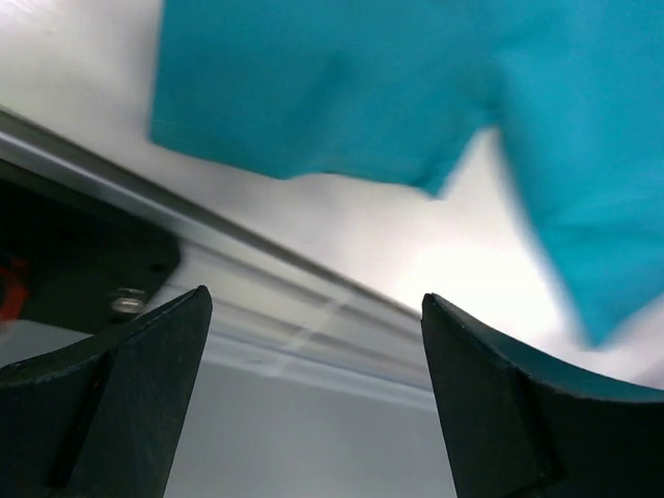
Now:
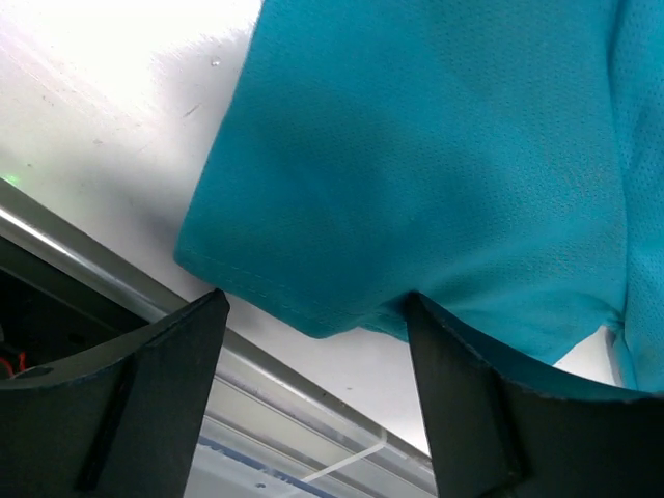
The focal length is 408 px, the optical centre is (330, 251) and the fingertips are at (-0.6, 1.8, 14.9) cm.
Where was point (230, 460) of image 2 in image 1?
[223, 340]
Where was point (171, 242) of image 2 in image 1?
[143, 122]
